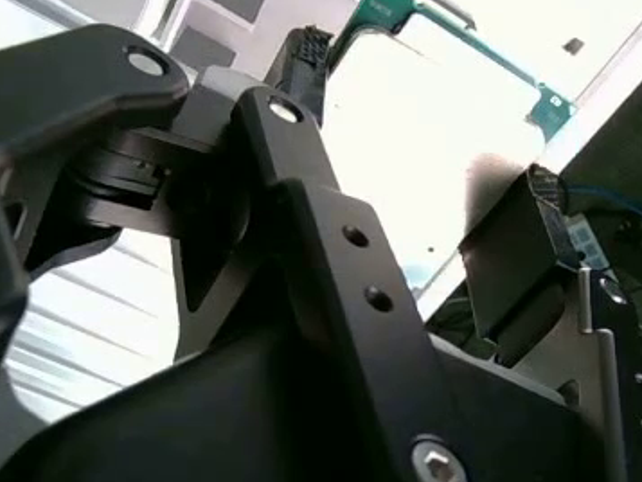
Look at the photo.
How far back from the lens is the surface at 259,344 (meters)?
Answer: ~0.081 meters
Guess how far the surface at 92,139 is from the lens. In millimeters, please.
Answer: ~97 millimeters
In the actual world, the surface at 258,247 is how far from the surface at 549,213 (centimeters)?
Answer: ~6.9 centimeters
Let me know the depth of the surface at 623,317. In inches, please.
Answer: ~4.5 inches
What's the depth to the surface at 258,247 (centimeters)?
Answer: ~9.8 centimeters
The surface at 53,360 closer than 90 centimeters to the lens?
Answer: yes
